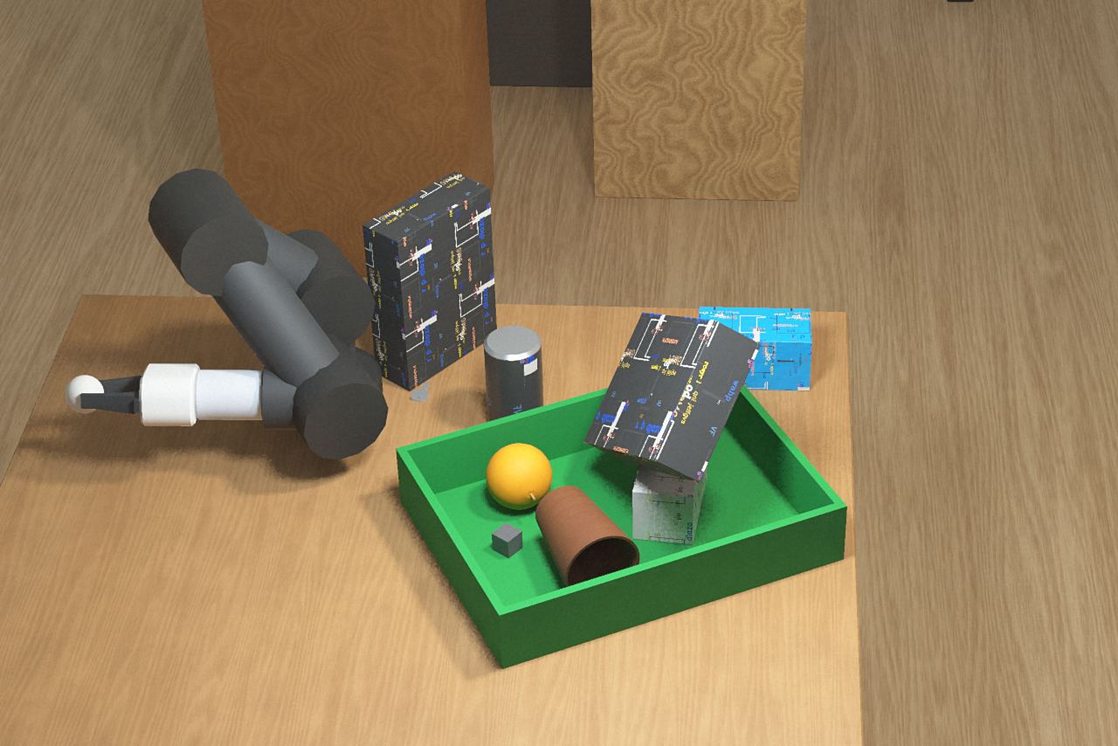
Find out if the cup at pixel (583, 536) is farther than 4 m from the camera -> no
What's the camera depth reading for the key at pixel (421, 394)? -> 2.75 m
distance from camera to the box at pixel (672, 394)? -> 2.41 m
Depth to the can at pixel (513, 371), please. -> 2.61 m
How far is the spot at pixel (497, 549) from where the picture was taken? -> 2.51 m
